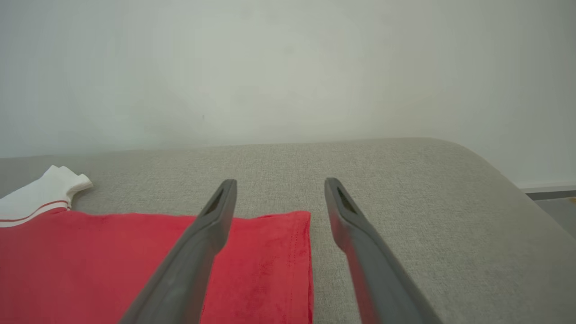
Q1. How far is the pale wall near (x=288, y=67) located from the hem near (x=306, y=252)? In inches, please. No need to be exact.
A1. Best guess: 14in.

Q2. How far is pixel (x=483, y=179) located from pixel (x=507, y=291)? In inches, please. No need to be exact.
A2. Best guess: 6in.

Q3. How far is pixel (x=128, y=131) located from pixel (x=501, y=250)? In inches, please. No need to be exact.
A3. Best guess: 26in.

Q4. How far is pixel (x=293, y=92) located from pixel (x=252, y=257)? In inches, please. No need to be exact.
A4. Best guess: 14in.

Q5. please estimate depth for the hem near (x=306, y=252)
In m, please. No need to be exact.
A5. 0.20m, roughly.

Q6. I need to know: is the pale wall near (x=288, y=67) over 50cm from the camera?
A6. Nope

